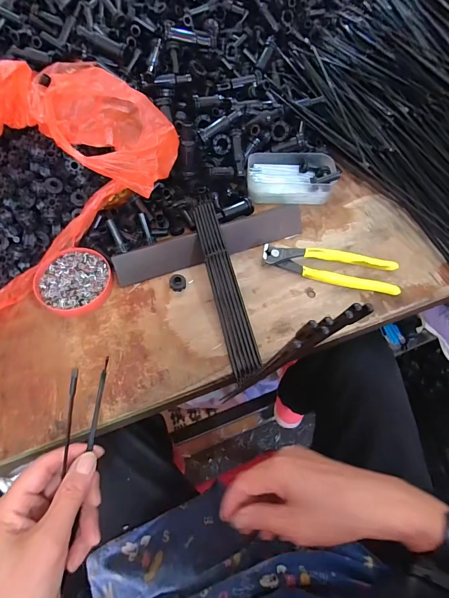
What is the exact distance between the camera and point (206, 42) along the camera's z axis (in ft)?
1.54

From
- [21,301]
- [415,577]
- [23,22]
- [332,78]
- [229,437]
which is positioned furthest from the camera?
[229,437]

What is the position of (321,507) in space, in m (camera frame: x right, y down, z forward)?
(0.075, 0.163, 0.253)

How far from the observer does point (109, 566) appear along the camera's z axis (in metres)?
0.35

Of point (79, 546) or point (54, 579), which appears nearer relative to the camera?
point (54, 579)

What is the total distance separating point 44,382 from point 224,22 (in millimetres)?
600

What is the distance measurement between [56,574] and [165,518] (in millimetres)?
185

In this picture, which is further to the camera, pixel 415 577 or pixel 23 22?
pixel 23 22

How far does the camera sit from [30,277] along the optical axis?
363mm

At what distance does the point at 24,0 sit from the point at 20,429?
538 mm

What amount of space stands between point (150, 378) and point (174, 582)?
8.57 inches

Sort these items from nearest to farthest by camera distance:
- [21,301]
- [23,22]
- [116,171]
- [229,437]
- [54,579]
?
[54,579], [116,171], [21,301], [23,22], [229,437]

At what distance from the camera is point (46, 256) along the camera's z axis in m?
0.36

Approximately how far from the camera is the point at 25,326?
1.154 feet

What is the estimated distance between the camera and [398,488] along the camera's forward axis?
0.25 m

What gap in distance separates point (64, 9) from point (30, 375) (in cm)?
47.3

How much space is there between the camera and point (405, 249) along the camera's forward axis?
441 mm

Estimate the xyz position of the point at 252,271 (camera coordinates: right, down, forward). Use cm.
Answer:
(3.4, -3.4, 40.1)

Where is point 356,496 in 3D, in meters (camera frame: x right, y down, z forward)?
(0.101, 0.151, 0.249)

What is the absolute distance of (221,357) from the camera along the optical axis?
0.35 meters

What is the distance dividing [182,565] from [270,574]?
0.330 feet

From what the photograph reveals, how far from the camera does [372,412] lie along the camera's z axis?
434mm

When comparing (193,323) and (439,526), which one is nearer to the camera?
(439,526)
